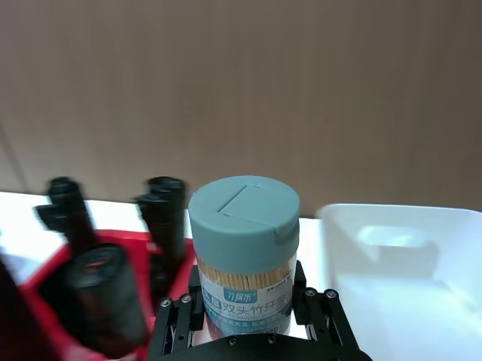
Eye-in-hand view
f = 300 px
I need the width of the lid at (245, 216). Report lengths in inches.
Looks like 1.6 inches.
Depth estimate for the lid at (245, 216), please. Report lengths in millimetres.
It's 111 millimetres away.
